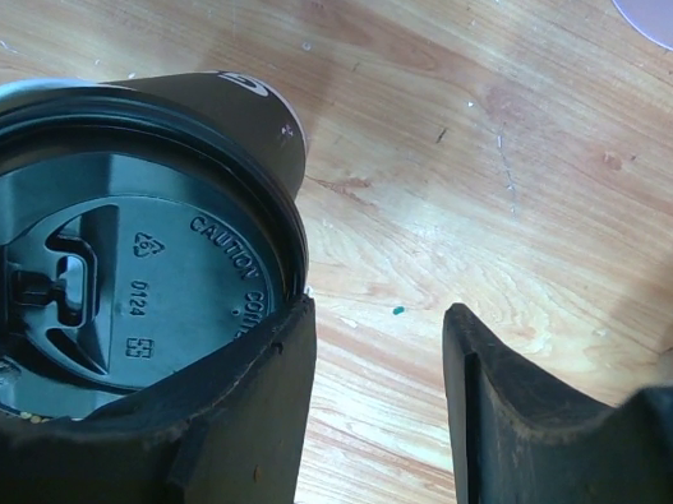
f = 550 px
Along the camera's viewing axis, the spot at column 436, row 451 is 0.30 m out.
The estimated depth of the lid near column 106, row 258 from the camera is 0.13 m.
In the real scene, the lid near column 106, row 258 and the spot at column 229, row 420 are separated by 0.06 m, point to point.
